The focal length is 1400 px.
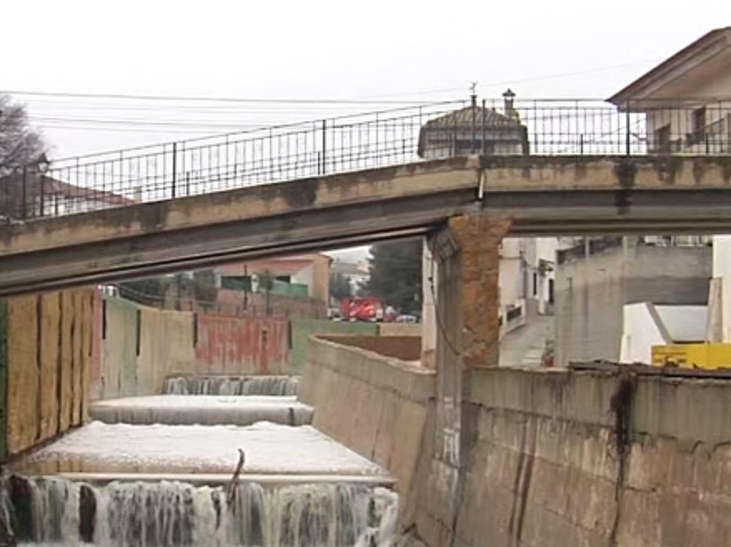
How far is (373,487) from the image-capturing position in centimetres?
2431

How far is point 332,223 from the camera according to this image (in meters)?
21.1

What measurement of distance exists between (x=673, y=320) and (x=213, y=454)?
1276 cm

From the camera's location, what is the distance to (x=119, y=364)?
48557mm

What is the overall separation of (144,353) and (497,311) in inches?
1400

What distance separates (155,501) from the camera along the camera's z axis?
2374 centimetres

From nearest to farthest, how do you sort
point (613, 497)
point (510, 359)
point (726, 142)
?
point (613, 497)
point (726, 142)
point (510, 359)

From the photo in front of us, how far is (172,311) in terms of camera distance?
203 ft

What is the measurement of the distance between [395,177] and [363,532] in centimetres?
650

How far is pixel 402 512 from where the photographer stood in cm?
2339

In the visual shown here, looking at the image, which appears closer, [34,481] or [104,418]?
[34,481]

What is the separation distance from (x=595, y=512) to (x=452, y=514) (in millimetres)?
6878

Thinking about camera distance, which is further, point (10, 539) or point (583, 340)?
point (583, 340)

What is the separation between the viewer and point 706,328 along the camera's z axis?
117 ft

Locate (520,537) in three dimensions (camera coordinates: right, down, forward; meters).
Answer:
(1.74, 2.97, 15.64)

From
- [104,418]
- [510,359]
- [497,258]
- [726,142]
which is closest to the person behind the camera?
[497,258]

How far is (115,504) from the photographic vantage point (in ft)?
78.0

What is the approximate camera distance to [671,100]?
37080 millimetres

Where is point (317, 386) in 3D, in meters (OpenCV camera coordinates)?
(-1.48, 3.47, 42.82)

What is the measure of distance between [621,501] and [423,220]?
9185mm

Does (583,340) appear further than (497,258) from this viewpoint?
Yes

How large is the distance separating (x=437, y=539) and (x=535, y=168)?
5694mm

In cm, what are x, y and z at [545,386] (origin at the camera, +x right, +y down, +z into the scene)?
(201, 127, 1563)
